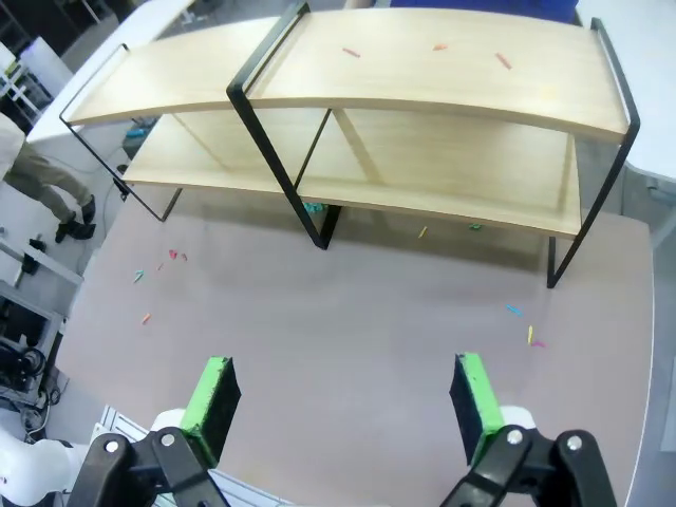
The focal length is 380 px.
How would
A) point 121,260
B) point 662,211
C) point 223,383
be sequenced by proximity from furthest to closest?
point 662,211
point 121,260
point 223,383

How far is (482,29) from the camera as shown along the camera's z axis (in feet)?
1.178

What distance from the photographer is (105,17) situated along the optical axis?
14.076 feet

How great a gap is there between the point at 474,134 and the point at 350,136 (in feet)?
0.626

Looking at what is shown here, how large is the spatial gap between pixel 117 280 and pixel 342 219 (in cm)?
53.6

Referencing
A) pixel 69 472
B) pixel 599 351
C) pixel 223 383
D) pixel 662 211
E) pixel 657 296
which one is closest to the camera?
pixel 223 383

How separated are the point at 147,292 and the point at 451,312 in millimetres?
604

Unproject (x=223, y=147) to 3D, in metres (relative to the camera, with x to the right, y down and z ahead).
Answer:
(-0.204, -0.201, 0.638)

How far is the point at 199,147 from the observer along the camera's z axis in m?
0.656

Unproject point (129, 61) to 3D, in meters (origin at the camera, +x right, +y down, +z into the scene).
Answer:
(-0.384, -0.365, 0.560)

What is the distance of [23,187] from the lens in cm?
162.5

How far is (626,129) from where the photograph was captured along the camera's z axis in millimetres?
253

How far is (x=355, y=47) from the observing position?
1.271 feet

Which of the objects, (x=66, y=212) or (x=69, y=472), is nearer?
(x=69, y=472)

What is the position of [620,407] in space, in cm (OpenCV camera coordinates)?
(42.7, 22.2, 43.5)

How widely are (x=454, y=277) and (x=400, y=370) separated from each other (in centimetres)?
17.3

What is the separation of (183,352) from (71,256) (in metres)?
2.101

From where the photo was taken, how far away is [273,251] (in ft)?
2.309

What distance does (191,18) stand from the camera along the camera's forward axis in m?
2.693

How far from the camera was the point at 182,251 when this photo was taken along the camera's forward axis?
2.495 feet

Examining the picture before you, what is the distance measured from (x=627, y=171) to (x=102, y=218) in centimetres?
308.0

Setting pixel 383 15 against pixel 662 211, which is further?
pixel 662 211

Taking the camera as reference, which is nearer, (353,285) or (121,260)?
(353,285)
